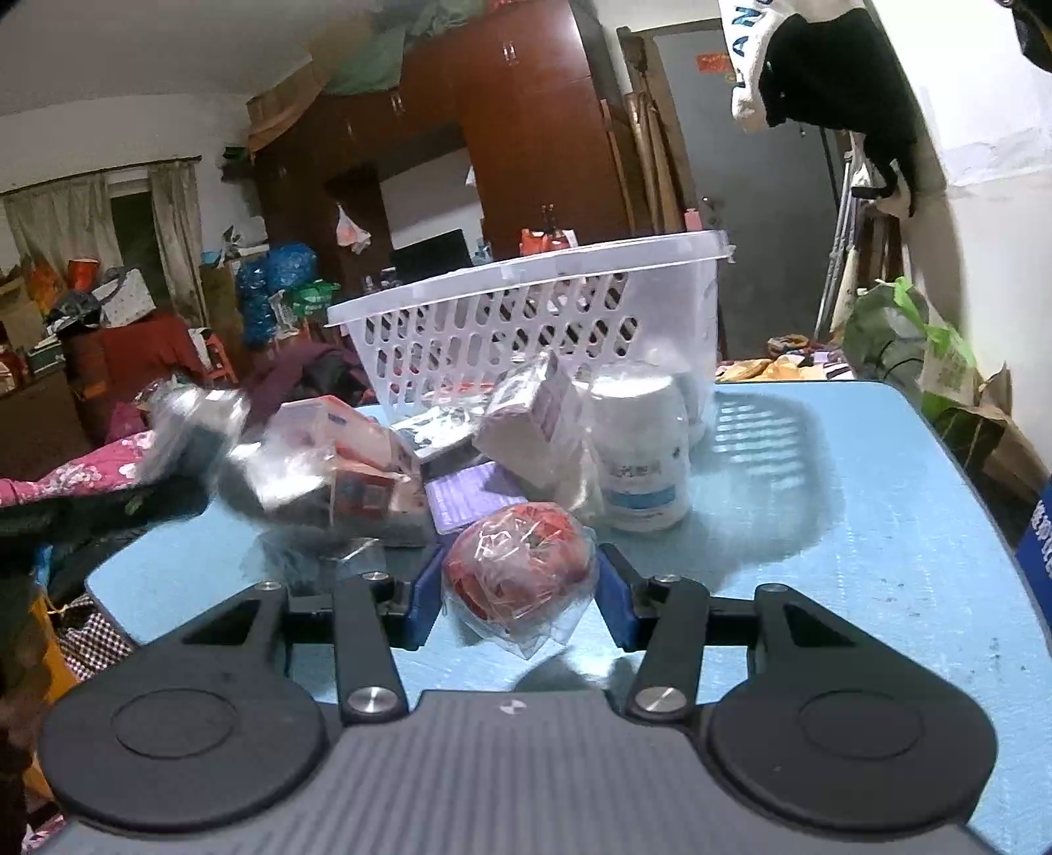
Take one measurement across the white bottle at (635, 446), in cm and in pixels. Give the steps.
True span: about 4.3 cm
Opposite edges: (595, 454), (689, 437)
Apparent span = sqrt((689 - 595)^2 + (454 - 437)^2) = 96 px
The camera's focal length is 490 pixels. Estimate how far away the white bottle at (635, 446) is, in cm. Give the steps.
Distance = focal length * true span / apparent span = 490 * 4.3 / 96 = 21.9 cm
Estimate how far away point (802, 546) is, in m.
0.19
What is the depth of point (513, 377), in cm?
24.7
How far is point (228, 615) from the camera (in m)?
0.07
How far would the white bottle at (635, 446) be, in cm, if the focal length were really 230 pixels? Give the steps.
Distance = focal length * true span / apparent span = 230 * 4.3 / 96 = 10.3 cm
